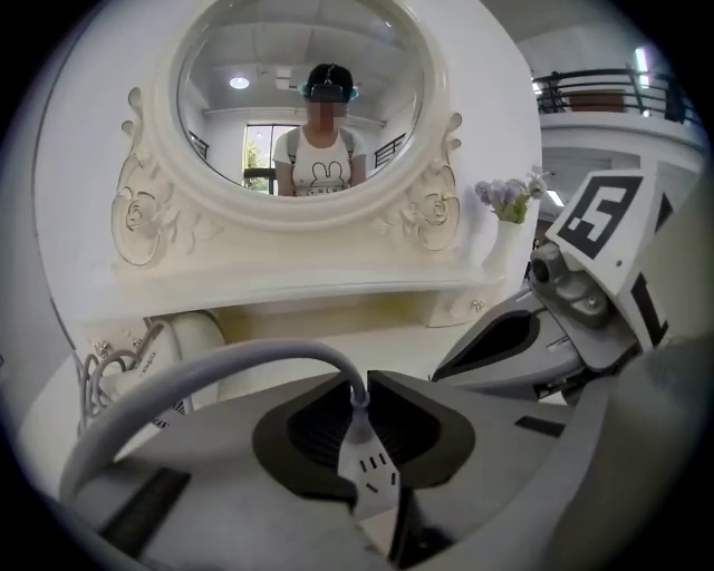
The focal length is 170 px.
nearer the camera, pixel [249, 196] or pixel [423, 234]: Pixel [249, 196]
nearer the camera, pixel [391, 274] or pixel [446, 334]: Pixel [391, 274]
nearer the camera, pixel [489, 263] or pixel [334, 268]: Pixel [334, 268]
